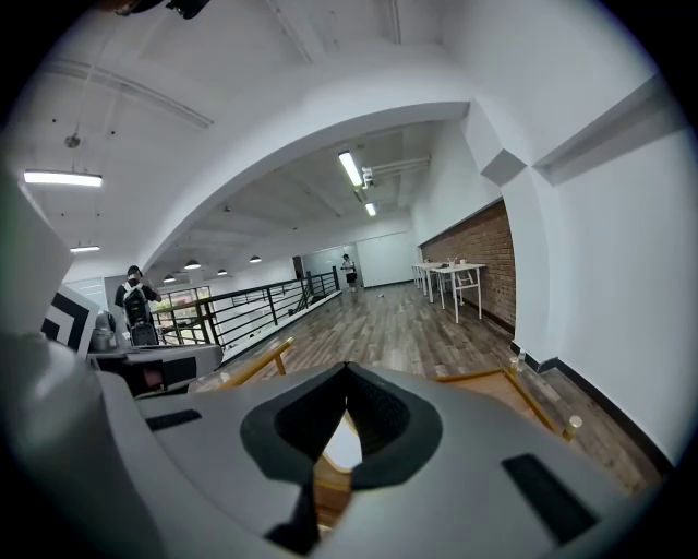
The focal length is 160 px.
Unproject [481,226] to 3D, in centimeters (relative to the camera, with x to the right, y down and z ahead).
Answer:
(172.9, -73.1, 173.0)

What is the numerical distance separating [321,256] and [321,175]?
254.7 cm

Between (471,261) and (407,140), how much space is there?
2318 mm

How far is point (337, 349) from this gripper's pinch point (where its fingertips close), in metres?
2.120

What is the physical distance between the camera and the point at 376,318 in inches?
116.16

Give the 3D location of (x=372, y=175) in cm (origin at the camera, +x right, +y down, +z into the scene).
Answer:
(48.0, -208.2, 284.0)

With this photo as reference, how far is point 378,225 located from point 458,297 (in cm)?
324.8

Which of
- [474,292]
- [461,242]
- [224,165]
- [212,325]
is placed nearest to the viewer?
[224,165]

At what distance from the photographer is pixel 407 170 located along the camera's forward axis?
2.847 metres

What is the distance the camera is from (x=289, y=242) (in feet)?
16.734

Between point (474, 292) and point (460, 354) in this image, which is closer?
point (460, 354)

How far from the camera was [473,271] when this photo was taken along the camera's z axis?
82.34 inches

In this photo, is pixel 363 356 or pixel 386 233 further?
pixel 386 233

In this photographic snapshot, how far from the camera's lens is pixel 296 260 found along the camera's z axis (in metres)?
4.901

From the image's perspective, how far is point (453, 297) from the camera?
3125mm

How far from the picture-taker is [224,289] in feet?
15.205

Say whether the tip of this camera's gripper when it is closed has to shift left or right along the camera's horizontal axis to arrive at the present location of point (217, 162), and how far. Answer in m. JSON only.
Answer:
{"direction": "left", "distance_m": 1.481}

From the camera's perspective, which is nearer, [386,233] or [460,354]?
[460,354]

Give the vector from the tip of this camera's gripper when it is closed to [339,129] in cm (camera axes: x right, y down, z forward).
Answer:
(-5.5, -128.1, 93.2)

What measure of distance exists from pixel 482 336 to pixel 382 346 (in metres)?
1.169

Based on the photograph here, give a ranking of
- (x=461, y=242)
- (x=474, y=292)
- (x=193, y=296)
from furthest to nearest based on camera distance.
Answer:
1. (x=193, y=296)
2. (x=461, y=242)
3. (x=474, y=292)

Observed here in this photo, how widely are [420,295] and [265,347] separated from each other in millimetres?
3535

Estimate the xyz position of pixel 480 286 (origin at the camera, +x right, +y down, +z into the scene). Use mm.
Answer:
(1914, 49, 2009)

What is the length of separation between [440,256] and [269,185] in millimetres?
4183

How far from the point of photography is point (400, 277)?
5.167m

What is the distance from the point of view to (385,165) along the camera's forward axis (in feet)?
8.474

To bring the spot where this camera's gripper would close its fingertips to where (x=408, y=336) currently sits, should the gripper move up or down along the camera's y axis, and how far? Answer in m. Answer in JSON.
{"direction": "down", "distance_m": 0.633}
